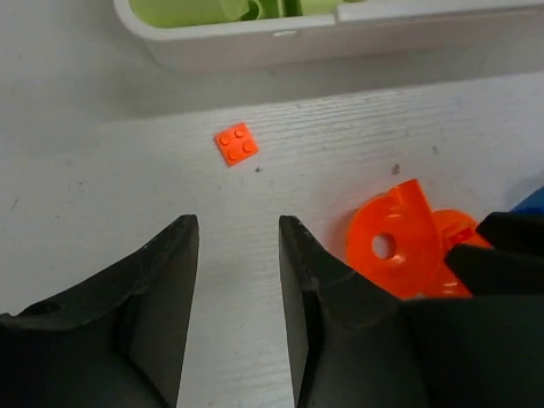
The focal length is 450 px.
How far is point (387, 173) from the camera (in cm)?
22.6
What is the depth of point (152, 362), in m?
0.09
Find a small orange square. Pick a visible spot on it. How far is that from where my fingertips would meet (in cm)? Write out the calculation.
Where the fingertips would meet: pixel (244, 225), depth ≈ 14.9 cm
Small orange square: pixel (234, 141), depth ≈ 21.4 cm
Ahead = object depth - fingertip depth = 21.4 - 14.9 = 6.5 cm
Right of the fingertips ≈ -0.7 cm
Down from the fingertips ≈ -3.3 cm
Total distance = sqrt(ahead^2 + right^2 + down^2) = sqrt(6.5^2 + (-0.7)^2 + (-3.3)^2) = 7.3 cm
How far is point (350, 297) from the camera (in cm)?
8.0
